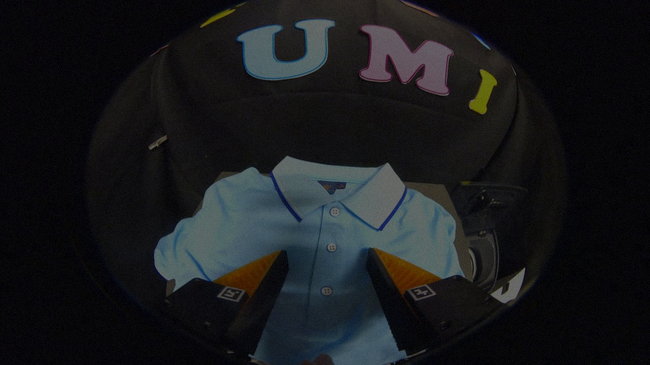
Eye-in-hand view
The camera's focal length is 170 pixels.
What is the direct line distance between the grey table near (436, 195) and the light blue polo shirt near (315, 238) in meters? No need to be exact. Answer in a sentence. In the real scene, the grey table near (436, 195) and the light blue polo shirt near (315, 238) are separated by 0.20 m, point to point.
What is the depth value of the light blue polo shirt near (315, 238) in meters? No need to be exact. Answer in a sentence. The range from the camera to the light blue polo shirt near (315, 238) is 0.16 m.
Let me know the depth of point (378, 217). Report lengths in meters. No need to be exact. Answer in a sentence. The estimated depth of point (378, 217) from the camera is 0.17 m.
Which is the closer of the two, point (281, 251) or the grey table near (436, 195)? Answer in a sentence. Of point (281, 251) and the grey table near (436, 195), the shallower in depth is point (281, 251).
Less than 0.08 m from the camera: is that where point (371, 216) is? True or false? False.
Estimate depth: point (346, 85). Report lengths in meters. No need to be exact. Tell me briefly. Point (346, 85) sits 0.46 m from the camera.
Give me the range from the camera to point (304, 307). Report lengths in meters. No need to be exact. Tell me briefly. Looking through the camera, point (304, 307) is about 0.11 m away.
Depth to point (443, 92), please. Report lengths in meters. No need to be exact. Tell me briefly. Point (443, 92) lies at roughly 0.42 m from the camera.
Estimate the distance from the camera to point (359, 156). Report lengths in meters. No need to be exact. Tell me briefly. The photo places point (359, 156) at a depth of 0.70 m.
